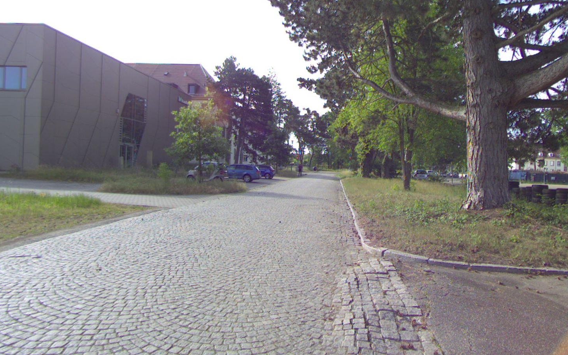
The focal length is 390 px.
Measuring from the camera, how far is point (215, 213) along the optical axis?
10893 millimetres

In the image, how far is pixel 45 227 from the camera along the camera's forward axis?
314 inches

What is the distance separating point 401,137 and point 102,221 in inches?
629

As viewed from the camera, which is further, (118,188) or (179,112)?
(179,112)

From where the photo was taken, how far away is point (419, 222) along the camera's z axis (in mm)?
8126

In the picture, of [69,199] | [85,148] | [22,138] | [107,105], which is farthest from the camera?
[107,105]

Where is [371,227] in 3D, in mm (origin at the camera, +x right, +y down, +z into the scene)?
(1757, 953, 7675)

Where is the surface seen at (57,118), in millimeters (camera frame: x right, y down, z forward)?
(-16785, -4209, 29358)

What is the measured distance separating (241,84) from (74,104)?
30777mm

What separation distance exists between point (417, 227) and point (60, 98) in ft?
98.7

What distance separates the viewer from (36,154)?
2744 centimetres

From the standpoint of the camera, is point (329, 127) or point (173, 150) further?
point (329, 127)

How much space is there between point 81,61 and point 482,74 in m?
31.1

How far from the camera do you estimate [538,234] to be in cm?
691

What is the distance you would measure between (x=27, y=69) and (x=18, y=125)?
3732mm

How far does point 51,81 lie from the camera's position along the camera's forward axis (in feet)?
93.2

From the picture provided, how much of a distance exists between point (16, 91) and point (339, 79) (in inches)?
951

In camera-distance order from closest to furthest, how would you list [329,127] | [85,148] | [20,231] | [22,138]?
1. [20,231]
2. [22,138]
3. [85,148]
4. [329,127]

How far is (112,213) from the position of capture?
33.7 feet

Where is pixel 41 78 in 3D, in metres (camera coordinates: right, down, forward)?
(-16.80, -6.61, 27.36)

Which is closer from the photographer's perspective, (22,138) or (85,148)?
(22,138)

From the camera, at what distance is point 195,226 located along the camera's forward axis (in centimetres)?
875

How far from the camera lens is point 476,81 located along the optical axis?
360 inches
